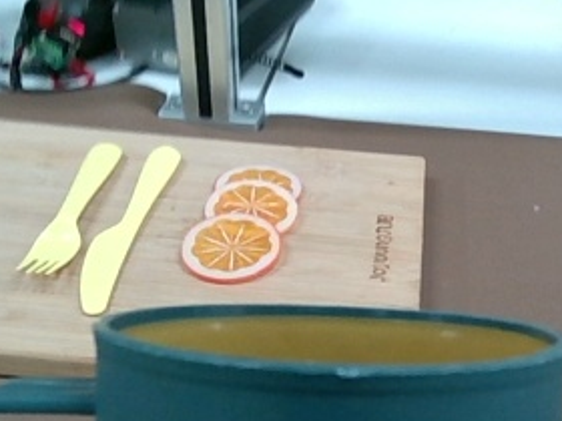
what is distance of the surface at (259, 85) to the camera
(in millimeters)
715 millimeters
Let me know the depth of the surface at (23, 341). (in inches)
16 inches
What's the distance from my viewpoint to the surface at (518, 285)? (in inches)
18 inches
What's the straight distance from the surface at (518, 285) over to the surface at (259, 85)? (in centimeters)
34 centimeters
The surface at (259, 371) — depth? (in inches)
4 inches
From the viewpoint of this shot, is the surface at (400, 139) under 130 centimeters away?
yes
